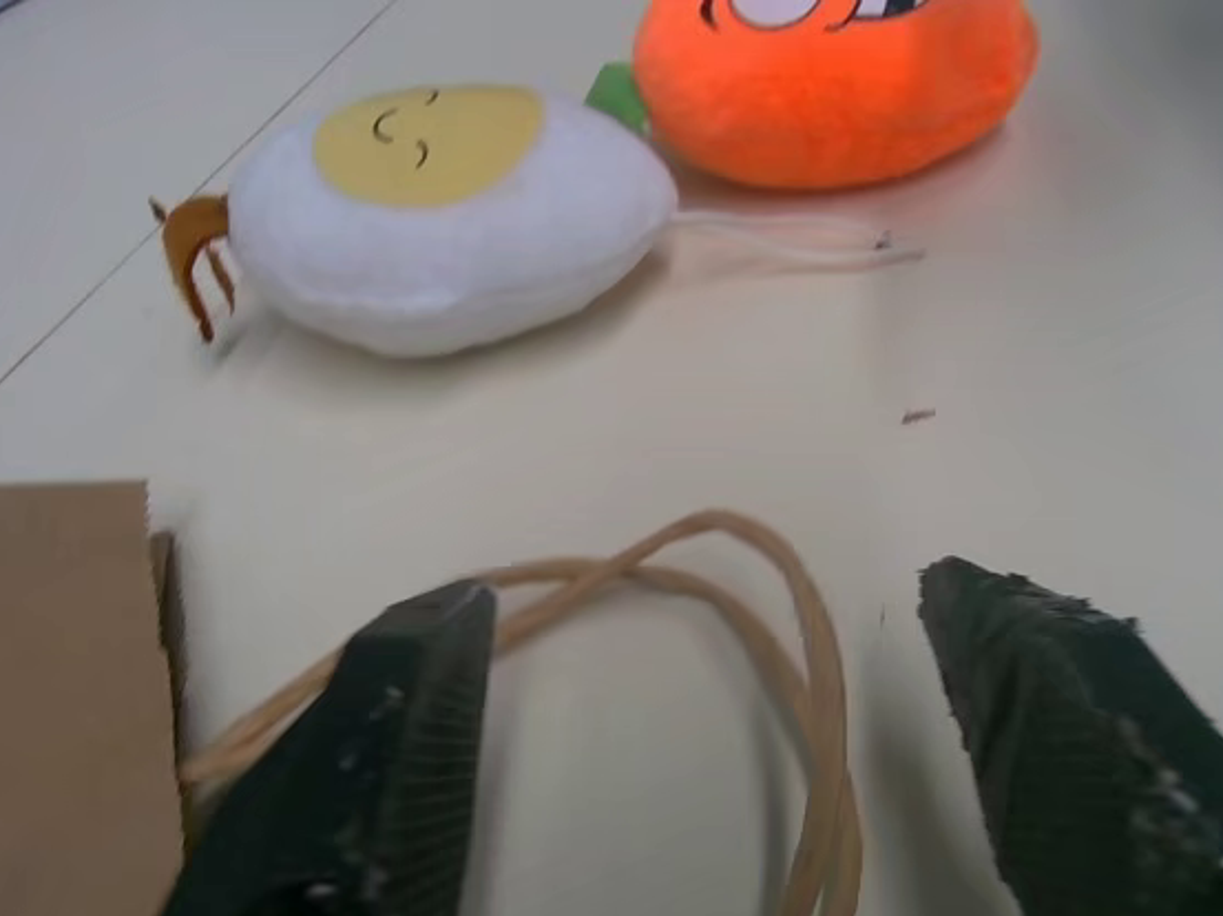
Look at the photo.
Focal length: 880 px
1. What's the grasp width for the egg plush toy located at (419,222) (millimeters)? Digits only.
57
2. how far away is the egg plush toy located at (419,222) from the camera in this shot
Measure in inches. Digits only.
6
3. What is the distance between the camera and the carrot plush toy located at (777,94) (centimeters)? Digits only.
19
